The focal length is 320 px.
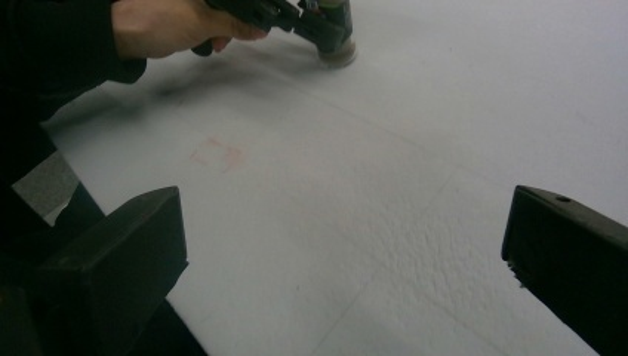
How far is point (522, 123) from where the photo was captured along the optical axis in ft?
0.783

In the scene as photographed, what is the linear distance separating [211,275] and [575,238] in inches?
8.05

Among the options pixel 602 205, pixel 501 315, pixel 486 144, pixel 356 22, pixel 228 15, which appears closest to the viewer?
pixel 501 315

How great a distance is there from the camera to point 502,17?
0.312m

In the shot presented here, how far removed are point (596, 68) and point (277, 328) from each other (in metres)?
0.309

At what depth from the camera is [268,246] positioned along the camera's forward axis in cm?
22.3

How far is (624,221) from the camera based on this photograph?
0.614 ft

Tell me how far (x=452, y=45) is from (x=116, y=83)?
1.224ft

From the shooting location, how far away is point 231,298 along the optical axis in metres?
0.208

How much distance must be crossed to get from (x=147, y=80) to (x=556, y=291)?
0.410 metres

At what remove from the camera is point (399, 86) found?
286mm

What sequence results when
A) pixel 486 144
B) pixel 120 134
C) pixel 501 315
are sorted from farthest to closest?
pixel 120 134 → pixel 486 144 → pixel 501 315

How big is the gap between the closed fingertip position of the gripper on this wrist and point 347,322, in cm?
10.8

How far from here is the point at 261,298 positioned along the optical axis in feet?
0.670

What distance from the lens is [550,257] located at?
7.6 centimetres

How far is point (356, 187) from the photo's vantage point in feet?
0.775

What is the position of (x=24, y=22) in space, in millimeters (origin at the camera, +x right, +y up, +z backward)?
(-228, 122, -253)

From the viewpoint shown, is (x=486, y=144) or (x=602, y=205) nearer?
(x=602, y=205)

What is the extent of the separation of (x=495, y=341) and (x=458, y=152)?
12.6cm

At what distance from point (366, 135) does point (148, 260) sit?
8.38 inches

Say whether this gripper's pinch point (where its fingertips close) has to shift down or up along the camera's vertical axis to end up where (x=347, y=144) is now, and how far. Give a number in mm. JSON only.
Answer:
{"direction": "up", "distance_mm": 33}

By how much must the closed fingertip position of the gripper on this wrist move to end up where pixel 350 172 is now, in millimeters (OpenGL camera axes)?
(19, 10, -132)

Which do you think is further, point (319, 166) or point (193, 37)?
point (193, 37)

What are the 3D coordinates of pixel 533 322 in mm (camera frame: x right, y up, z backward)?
(116, -77, -169)

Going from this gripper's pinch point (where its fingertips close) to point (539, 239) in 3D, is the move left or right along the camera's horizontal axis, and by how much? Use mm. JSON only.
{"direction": "right", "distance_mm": 47}

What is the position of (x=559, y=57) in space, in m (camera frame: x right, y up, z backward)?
(0.207, 0.101, -0.269)

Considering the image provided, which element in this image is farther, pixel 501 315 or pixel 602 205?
pixel 602 205
